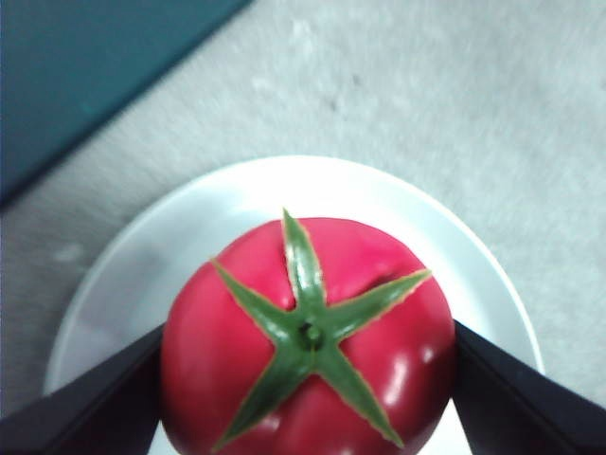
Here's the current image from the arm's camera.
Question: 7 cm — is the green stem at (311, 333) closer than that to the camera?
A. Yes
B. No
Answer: B

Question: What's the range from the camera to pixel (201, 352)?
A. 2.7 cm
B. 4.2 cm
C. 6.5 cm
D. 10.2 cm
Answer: D

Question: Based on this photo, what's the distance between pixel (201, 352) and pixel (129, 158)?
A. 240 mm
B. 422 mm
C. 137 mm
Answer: C

